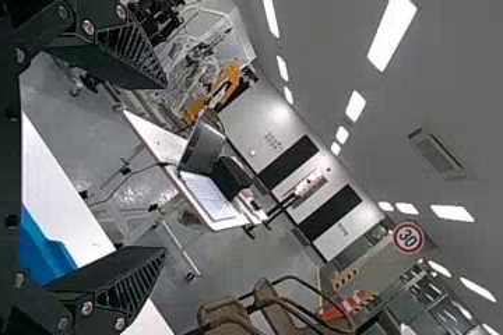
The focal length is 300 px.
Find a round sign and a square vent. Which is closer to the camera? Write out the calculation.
Round sign: pixel (407, 235), depth ≈ 450.8 cm
Square vent: pixel (436, 154), depth ≈ 392.3 cm
Comparison: 392.3 < 450.8
Closer: square vent
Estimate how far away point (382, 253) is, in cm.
749.0
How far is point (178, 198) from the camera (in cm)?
119.2
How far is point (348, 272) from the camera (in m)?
7.605
